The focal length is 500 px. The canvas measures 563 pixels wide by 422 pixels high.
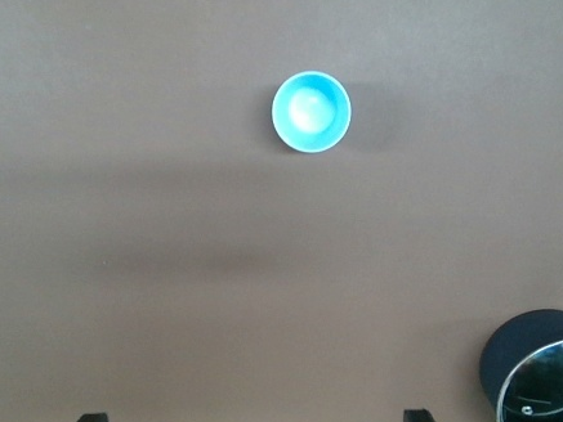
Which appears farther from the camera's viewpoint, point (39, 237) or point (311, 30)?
point (39, 237)

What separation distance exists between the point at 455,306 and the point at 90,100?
508 millimetres

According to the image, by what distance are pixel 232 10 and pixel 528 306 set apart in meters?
0.50

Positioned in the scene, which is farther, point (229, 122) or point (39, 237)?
point (39, 237)

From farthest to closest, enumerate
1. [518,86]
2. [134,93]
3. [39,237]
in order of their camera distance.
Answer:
[39,237], [134,93], [518,86]

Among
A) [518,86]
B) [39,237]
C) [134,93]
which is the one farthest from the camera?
[39,237]

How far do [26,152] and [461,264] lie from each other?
0.55 metres

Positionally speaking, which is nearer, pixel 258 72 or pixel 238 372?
pixel 258 72

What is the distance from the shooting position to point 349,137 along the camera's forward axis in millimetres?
581

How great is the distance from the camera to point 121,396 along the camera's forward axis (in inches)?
26.86

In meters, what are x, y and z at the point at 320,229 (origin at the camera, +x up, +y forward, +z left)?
(-0.023, 0.608, -0.047)

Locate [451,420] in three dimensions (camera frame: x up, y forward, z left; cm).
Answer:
(-28.3, 65.2, -22.9)

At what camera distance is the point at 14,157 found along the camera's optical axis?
61.6 centimetres

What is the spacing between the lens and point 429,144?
0.57 meters

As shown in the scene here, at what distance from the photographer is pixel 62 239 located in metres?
0.64

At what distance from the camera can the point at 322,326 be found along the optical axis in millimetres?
636

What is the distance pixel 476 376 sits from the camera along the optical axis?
0.64 meters

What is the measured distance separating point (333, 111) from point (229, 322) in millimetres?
296

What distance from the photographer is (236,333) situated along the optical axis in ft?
2.12

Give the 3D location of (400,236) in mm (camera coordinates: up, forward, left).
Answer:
(-31, 601, -144)

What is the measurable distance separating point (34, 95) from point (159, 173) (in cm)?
17.0

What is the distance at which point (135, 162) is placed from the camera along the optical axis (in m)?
0.61

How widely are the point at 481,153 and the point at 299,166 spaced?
210mm
